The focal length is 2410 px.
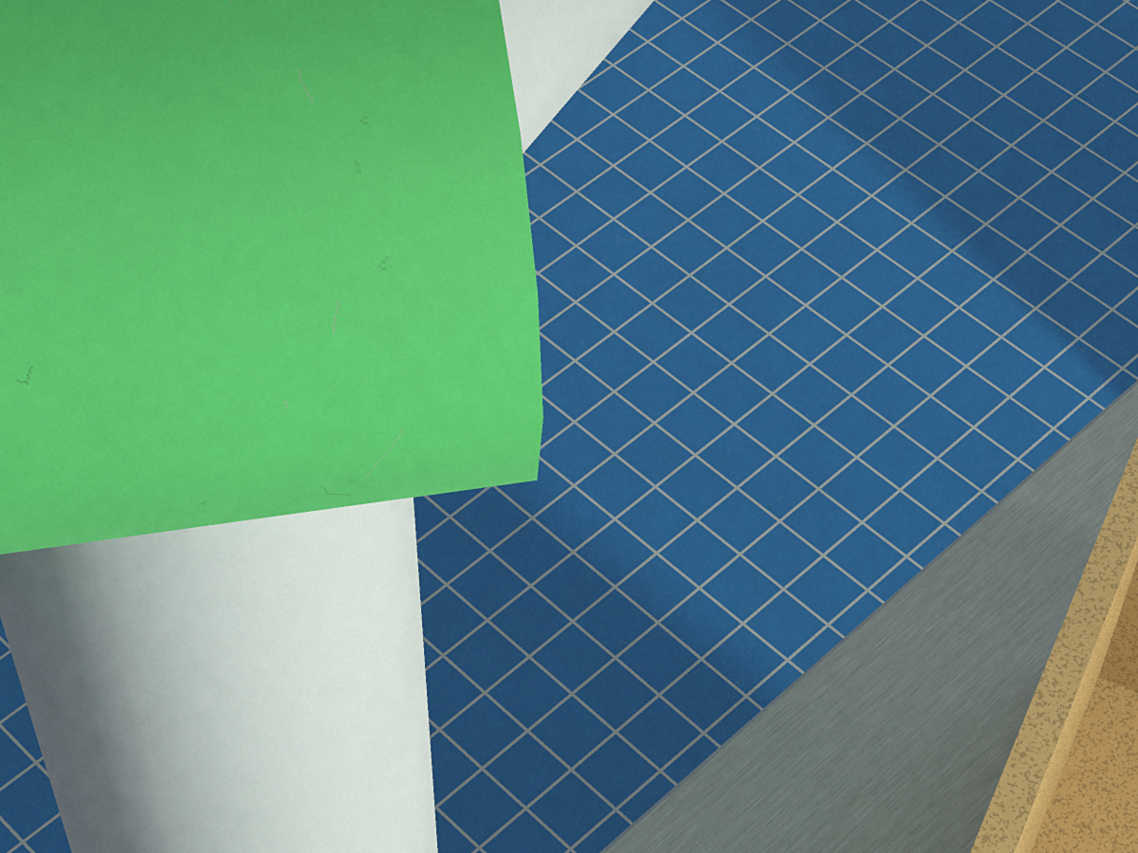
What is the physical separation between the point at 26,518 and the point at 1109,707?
0.601 m

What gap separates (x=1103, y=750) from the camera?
842mm

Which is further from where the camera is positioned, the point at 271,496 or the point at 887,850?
the point at 887,850

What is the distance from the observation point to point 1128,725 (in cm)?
84.8

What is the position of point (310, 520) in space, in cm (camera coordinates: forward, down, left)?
(35.2, 1.4, 3.8)

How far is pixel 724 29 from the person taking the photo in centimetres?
206.2

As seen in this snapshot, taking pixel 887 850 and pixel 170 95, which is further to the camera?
pixel 887 850

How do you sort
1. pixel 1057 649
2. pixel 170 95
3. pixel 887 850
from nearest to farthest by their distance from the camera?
1. pixel 170 95
2. pixel 1057 649
3. pixel 887 850

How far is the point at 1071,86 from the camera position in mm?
2023

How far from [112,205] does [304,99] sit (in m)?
0.027

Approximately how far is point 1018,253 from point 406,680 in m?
1.549

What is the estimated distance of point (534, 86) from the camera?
0.411m

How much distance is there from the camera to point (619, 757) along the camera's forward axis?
5.292 ft

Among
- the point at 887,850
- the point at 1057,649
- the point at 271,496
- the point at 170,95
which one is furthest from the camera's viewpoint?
the point at 887,850

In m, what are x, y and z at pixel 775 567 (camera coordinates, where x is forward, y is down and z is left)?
(1.712, 0.100, -0.147)

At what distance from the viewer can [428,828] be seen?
1.524 ft

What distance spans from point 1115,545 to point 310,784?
0.351 meters

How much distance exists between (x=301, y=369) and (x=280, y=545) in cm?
5.2

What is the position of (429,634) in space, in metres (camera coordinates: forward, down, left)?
(1.673, 0.145, 0.097)

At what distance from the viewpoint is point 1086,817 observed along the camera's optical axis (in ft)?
2.707

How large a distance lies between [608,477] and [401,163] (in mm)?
1463

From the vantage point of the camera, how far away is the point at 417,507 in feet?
5.712
